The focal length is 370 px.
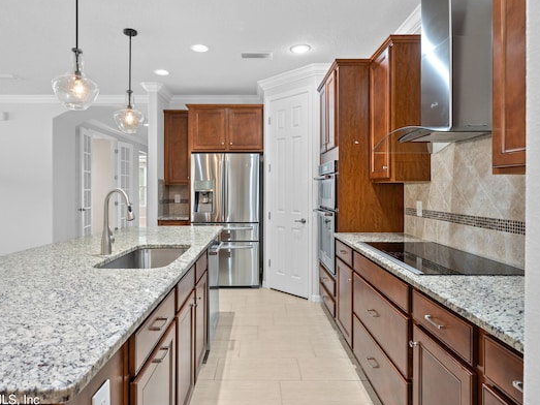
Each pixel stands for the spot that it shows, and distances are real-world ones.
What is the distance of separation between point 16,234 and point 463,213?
5.80m

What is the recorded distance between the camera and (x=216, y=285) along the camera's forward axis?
3055 millimetres

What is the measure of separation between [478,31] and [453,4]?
243 mm

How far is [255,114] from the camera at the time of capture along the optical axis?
186 inches

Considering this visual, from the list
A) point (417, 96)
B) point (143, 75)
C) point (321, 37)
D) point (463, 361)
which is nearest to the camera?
point (463, 361)

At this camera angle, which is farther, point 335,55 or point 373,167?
point 335,55

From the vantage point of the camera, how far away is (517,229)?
1.78 meters

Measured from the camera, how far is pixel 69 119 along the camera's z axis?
5.61 meters

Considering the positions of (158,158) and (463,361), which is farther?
(158,158)

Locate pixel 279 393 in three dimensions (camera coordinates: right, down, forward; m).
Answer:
(0.05, 1.16, 2.23)

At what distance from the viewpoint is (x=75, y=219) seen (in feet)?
19.5

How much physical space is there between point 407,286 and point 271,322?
204cm

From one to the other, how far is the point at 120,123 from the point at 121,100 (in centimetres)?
228

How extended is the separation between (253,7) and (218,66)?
1.35 m

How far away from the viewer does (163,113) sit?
5031mm

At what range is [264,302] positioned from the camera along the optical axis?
4066mm

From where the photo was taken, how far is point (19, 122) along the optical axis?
5.26 metres

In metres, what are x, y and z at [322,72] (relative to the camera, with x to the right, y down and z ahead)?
(0.58, -1.44, 4.07)

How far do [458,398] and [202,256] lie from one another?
1659 millimetres

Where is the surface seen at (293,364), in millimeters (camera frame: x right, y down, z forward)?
(165, 1140, 2599)

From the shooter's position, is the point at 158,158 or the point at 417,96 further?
the point at 158,158

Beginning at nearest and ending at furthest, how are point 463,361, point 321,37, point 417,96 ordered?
point 463,361, point 417,96, point 321,37

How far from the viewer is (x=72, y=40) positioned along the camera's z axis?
3306 millimetres
